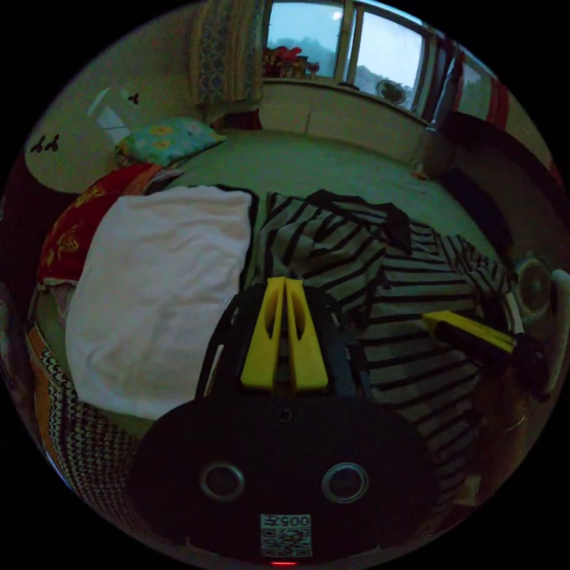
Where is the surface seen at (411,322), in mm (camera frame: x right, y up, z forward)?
(317, -80, 363)

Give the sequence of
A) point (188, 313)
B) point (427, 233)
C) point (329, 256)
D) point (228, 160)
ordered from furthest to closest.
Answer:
1. point (228, 160)
2. point (427, 233)
3. point (329, 256)
4. point (188, 313)

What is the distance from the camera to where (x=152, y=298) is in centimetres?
25.6

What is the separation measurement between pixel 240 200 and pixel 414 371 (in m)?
0.611

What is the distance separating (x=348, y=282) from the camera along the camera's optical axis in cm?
39.5

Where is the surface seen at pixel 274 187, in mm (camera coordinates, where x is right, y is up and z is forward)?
(-61, 431, 620)

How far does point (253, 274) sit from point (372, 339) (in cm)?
31.3

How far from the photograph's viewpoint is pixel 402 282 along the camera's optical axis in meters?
0.411

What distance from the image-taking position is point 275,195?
523 millimetres

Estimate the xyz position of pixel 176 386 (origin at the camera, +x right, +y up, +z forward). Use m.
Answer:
(-0.214, -0.180, 0.241)

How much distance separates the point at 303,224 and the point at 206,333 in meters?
0.358

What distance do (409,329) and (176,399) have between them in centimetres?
54.8

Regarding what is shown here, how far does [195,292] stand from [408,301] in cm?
51.6

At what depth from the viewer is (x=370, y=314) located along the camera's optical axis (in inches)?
14.41

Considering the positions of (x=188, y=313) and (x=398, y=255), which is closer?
(x=188, y=313)

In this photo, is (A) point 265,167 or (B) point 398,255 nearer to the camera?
(B) point 398,255

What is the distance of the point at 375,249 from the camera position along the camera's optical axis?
1.403 ft

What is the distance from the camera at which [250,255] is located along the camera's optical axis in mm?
389

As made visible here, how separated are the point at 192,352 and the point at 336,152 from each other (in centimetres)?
152.2

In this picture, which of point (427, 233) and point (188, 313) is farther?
point (427, 233)

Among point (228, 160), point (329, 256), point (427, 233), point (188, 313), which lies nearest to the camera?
point (188, 313)

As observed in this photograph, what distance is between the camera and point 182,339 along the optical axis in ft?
0.859

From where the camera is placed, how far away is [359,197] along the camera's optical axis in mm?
578
